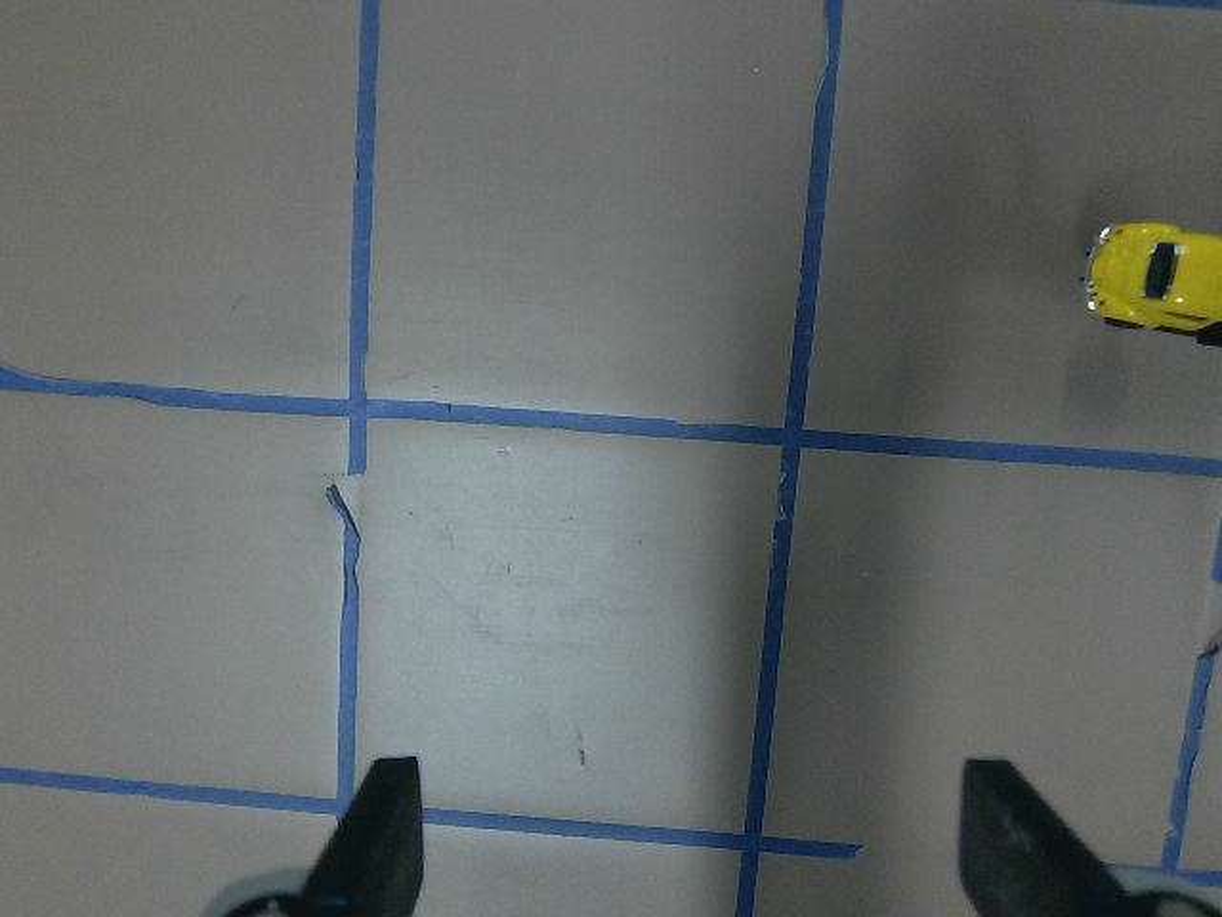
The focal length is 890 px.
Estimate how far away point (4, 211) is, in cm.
48.9
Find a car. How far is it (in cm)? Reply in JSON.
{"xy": [1152, 276], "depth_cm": 40.4}
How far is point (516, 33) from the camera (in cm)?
46.4
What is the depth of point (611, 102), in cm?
46.7
